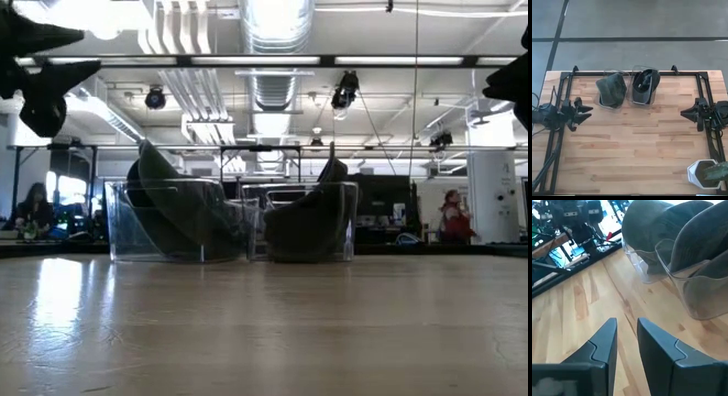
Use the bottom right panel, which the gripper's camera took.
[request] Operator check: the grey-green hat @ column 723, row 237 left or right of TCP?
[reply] Right
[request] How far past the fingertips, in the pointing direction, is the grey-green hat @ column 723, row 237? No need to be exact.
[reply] 17 centimetres
